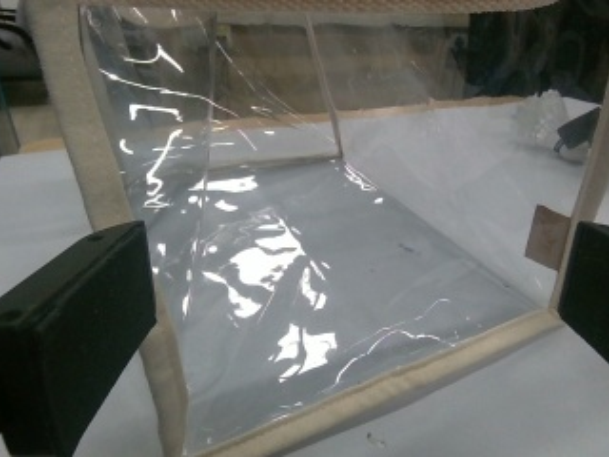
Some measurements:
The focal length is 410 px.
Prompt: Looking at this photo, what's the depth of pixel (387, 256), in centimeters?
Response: 25.9 cm

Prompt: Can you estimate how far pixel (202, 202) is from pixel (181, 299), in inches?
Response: 4.0 in

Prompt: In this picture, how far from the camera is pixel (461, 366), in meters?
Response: 0.181 m

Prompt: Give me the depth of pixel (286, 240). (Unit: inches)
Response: 10.6 in

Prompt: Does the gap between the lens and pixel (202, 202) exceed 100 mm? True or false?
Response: true

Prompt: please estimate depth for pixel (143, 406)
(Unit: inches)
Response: 6.6 in

